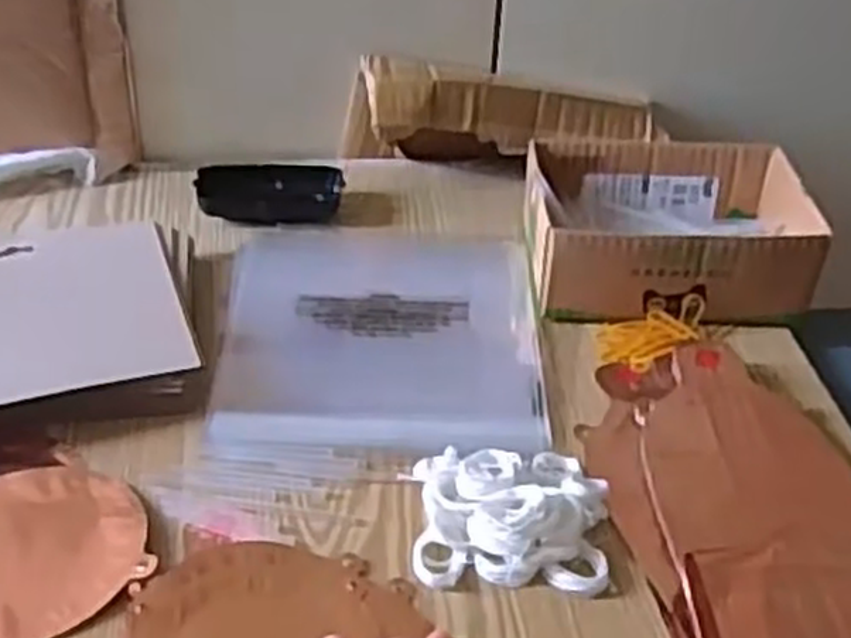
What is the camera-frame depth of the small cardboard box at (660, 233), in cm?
72.6
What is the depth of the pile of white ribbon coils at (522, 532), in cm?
57.1
